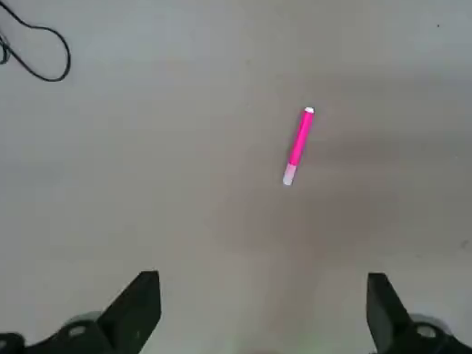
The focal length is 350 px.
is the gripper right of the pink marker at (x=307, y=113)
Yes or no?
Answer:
no
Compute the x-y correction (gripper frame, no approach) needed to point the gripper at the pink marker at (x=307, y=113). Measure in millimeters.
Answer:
38 right, 78 up
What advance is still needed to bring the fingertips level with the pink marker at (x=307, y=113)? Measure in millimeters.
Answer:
416
